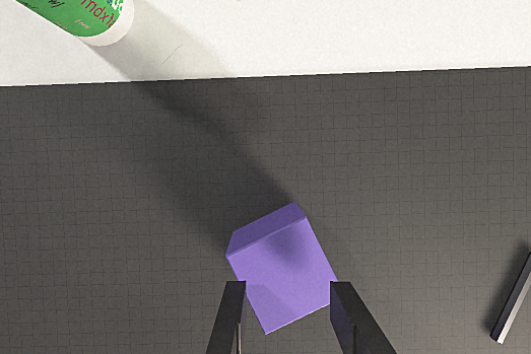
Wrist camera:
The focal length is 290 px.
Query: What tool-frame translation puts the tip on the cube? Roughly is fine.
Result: 0cm to the left, 1cm up, 1cm forward
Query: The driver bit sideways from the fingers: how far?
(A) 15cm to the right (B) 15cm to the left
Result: A
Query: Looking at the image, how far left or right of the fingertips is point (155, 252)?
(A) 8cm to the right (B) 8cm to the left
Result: B
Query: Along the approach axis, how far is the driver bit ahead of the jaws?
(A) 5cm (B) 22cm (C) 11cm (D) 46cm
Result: A
